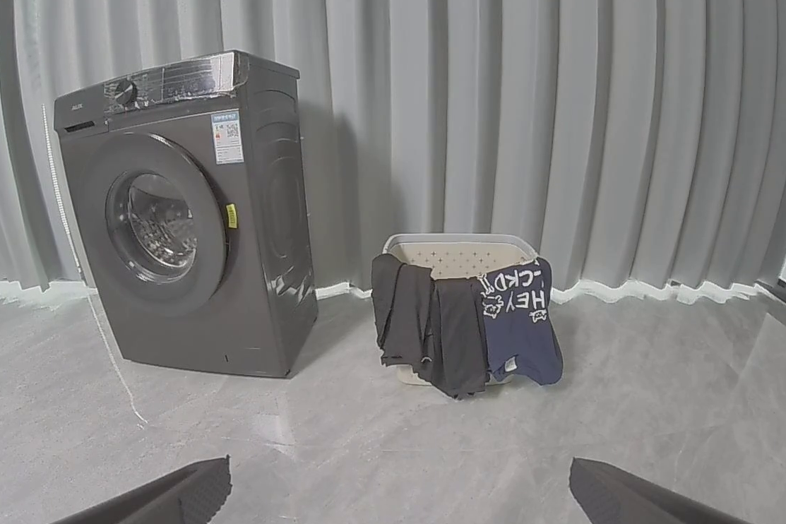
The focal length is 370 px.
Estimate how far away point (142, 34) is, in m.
1.096
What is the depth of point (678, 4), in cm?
93.9
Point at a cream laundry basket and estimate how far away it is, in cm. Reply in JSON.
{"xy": [456, 249], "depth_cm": 104.7}
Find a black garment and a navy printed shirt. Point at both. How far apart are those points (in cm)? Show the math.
Black garment: at (420, 321), depth ≈ 80.8 cm
Navy printed shirt: at (520, 317), depth ≈ 80.7 cm
Difference across the image ≈ 22.8 cm
Depth difference = 80.8 − 80.7 = 0.1 cm
Distance = √(difference across the image² + depth difference²) = √(22.8² + 0.1²) = 22.8 cm
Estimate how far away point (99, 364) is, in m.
1.033
